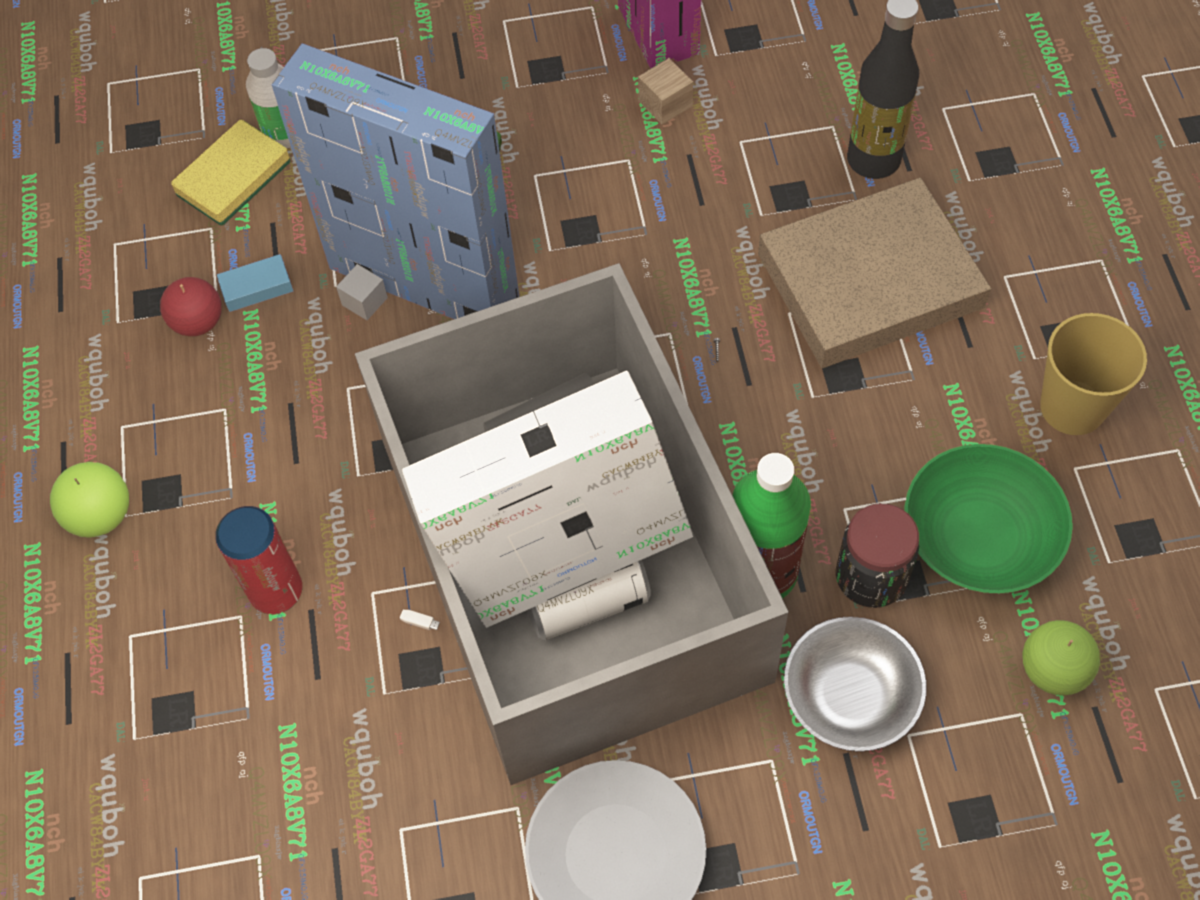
> How far off is the box at x=872, y=272 from whoever took this picture (m)? Tell me briefly.
About 1.63 meters.
> What's the distance to the cup at x=1089, y=366 from the camera position (m)? Tell me briefly.
Approximately 1.58 meters.
> If I'm looking through this camera, how far away is point x=806, y=665 (m)? Tell me briefly.
It's about 1.46 meters away.
